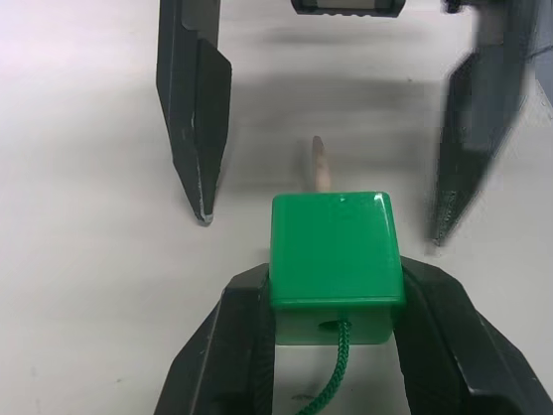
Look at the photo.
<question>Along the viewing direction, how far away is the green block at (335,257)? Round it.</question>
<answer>It's about 8 centimeters away.</answer>
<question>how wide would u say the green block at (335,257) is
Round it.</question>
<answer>That'd be about 3 centimeters.</answer>
